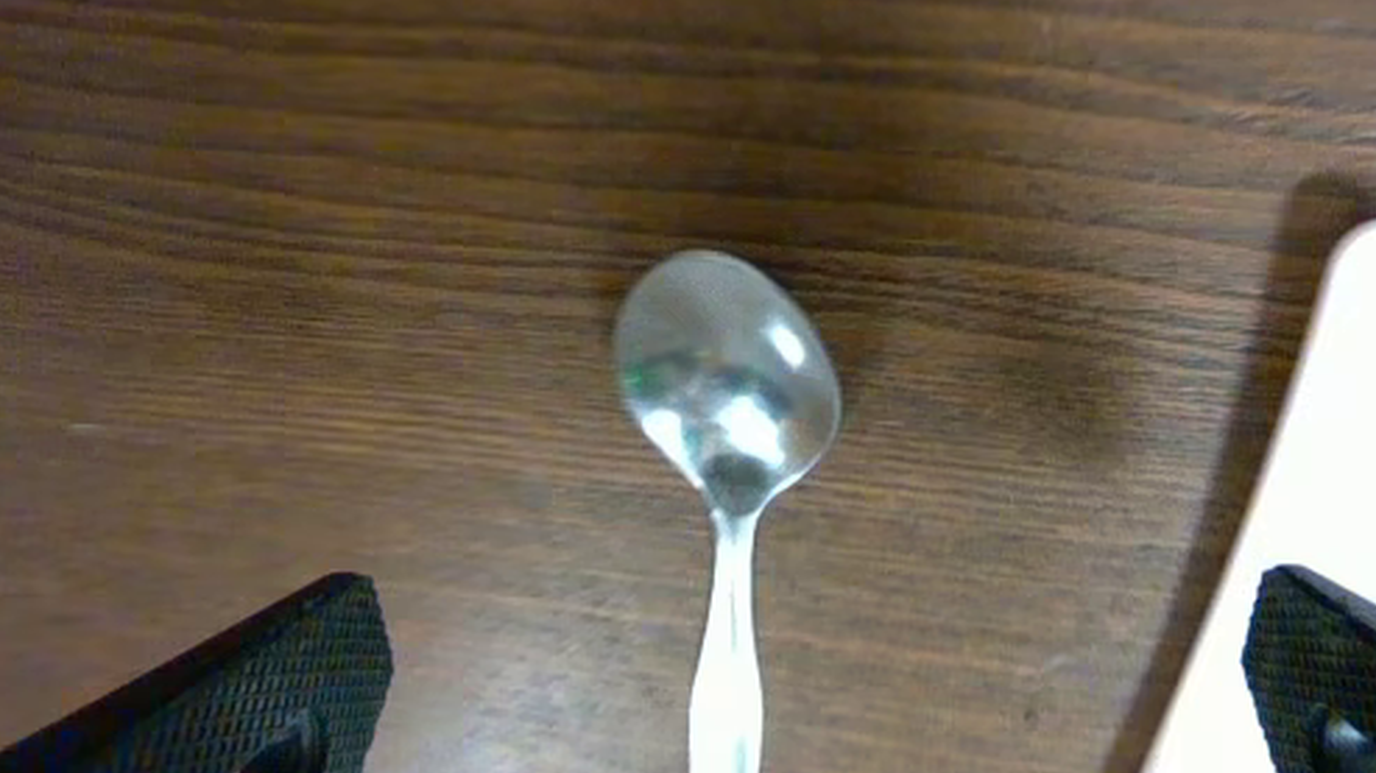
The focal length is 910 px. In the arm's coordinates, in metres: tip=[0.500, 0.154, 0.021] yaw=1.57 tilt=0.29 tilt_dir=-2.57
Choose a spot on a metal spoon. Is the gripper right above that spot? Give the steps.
Metal spoon: pixel (729, 383)
Where the gripper would land: (846, 514)
Gap right in the image ~ -0.014 m
Gap up in the image ~ 0.019 m
Image right, in the arm's axes = (cos(yaw), sin(yaw)) = (cos(1.57), sin(1.57)) = (0.001, 1.000)
Image up, in the arm's axes = (-sin(yaw), cos(yaw)) = (-1.000, 0.001)
Move = gap right * image right + gap up * image up = -0.014 * (0.001, 1.000) + 0.019 * (-1.000, 0.001) = (-0.019, -0.014) m
Goal = tip + move = (0.500, 0.154) + (-0.019, -0.014) = (0.481, 0.140) m
Distance to move = sqrt((-0.019)**2 + (-0.014)**2) = 0.024 m
Lined up (within 0.02 m)? 0.024 >= 0.02, so no
